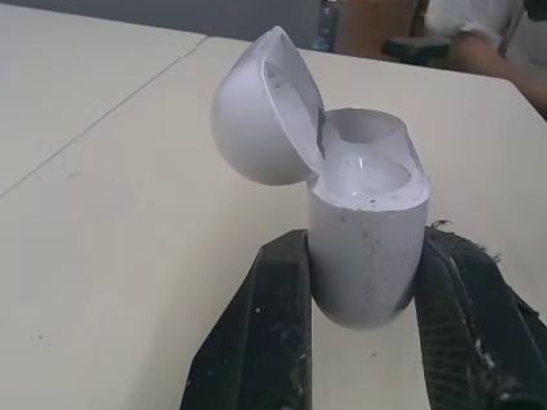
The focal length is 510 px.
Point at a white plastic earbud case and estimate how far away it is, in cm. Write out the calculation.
Location: (353, 155)
Endpoints: (252, 45), (411, 293)
Size in the image = √((411 - 252)² + (293 - 45)²) = 295 px
True size ≈ 5.0 cm
Distance = focal length × true size / size in the image = 510 × 5.0 / 295 = 8.6 cm
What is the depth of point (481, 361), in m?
0.062
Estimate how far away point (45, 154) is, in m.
0.335
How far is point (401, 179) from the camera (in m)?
0.083
